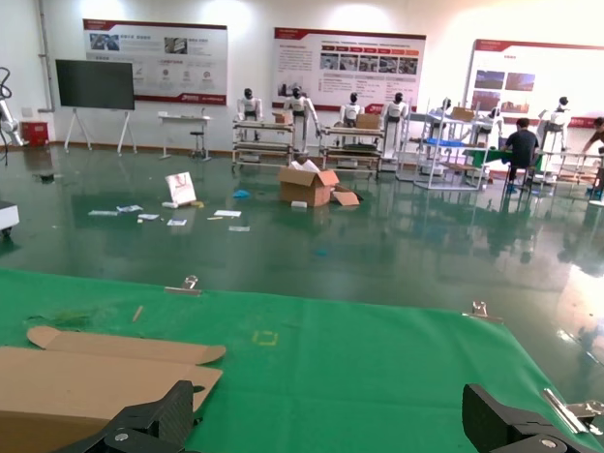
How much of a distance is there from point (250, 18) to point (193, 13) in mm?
953

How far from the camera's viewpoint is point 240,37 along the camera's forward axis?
6.361m

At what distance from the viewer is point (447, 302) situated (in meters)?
2.479

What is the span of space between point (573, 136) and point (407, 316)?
273.55 inches

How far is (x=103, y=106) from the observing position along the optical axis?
6.749 metres

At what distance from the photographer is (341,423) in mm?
461

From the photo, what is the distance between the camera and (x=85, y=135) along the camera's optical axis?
7.026m

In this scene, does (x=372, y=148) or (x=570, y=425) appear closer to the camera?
(x=570, y=425)

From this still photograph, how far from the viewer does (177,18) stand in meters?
6.314

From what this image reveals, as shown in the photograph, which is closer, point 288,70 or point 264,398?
point 264,398

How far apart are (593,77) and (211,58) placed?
6.104 meters

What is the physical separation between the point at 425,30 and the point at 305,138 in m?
2.589

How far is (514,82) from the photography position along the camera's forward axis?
237.40 inches

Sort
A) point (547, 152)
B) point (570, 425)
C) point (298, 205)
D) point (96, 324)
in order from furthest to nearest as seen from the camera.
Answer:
point (547, 152), point (298, 205), point (96, 324), point (570, 425)

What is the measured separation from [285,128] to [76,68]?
3.820 meters

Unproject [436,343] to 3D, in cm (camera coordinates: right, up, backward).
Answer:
(22.7, -19.8, -63.6)

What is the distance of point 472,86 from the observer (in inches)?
242.35

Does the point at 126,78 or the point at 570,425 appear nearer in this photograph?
the point at 570,425

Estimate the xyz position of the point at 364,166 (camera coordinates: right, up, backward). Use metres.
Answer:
(1.075, 1.024, -6.538)

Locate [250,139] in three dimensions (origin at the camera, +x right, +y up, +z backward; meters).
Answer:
(-0.897, 1.502, -6.605)

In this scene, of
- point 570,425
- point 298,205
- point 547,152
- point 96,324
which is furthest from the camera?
point 547,152

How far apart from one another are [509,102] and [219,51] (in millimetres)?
4872

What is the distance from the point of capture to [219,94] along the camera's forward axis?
6602 millimetres
